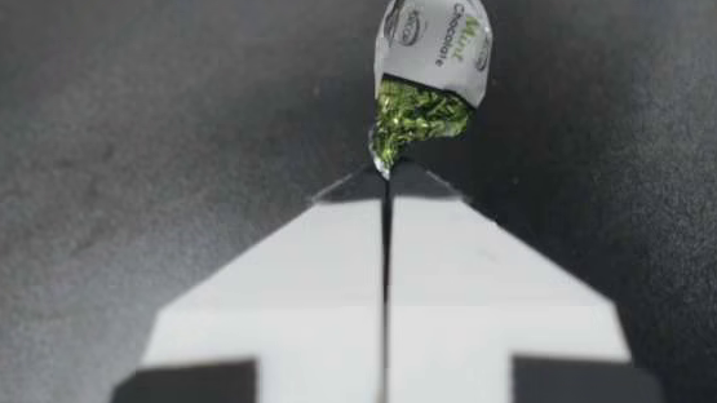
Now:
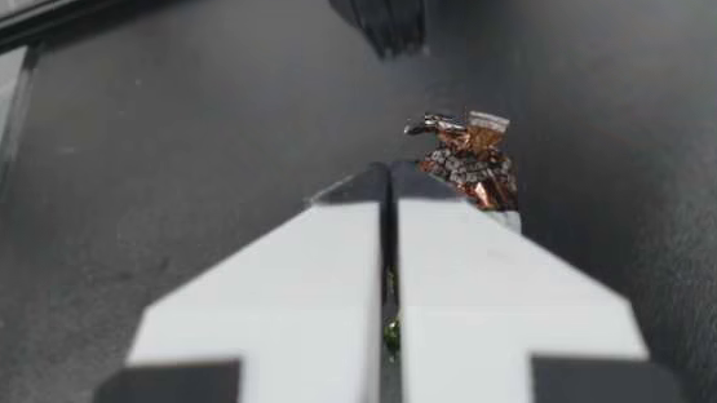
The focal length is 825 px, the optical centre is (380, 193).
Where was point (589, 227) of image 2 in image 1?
[560, 130]
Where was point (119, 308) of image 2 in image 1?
[63, 197]
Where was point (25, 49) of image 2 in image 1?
out of view
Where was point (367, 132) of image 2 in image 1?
[325, 12]
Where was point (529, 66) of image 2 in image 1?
out of view
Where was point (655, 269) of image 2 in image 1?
[625, 177]
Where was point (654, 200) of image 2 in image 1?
[626, 104]
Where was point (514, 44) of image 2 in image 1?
out of view
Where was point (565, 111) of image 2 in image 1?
[537, 0]
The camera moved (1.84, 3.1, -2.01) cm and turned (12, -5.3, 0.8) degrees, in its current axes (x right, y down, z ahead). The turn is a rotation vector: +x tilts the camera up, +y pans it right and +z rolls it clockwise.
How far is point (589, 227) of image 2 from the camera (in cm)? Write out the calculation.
Same point in image 1: (560, 130)
Lens distortion: small
Without the rotation = (560, 130) rotated by (-12, 5.3, -0.8) degrees = (644, 301)
Shift in y = 301 − 227 = 74 px
Pixels from centre = 301 − 193 = 108 px
Depth = (focal length × move down − pixels from centre × move ahead) ÷ shift = (825 × 3.1 − 108 × (-2.01)) ÷ 74 = (2557.5 − (-217.08)) ÷ 74 = 2774.58 ÷ 74 = 37.5 cm
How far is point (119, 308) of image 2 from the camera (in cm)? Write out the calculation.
Same point in image 1: (63, 197)
Lens distortion: small
Without the rotation = (63, 197) rotated by (-12, 5.3, -0.8) degrees = (143, 374)
Shift in y = 374 − 308 = 66 px
Pixels from centre = 374 − 193 = 181 px
Depth = (focal length × move down − pixels from centre × move ahead) ÷ shift = (825 × 3.1 − 181 × (-2.01)) ÷ 66 = (2557.5 − (-363.81)) ÷ 66 = 2921.31 ÷ 66 = 44.3 cm
